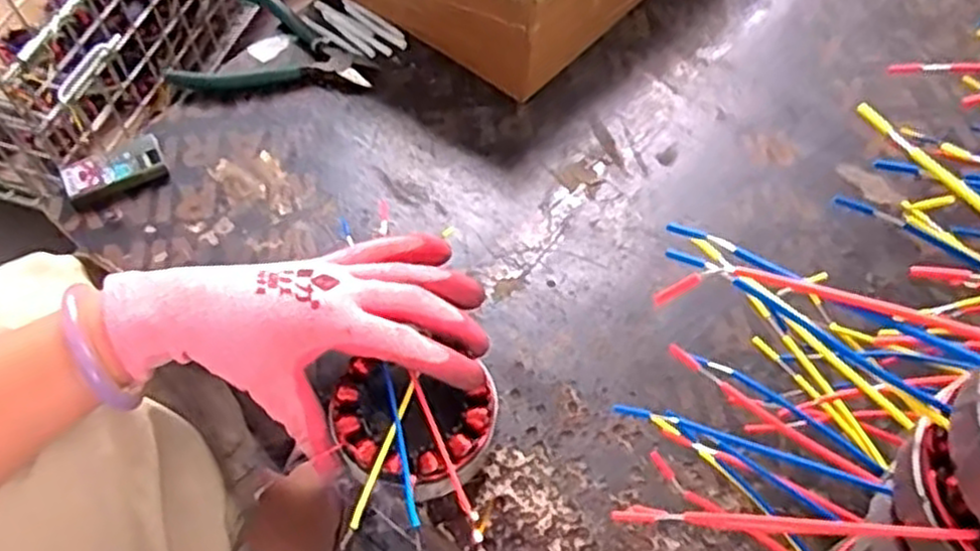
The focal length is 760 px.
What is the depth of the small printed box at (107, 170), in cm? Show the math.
Edges: (64, 189), (163, 152)
True size ~ 7.3 cm
Size in the image = sqrt((163 - 64)**2 + (189 - 152)**2) = 106 px
Depth = focal length * true size / size in the image = 760 * 7.3 / 106 = 52.3 cm
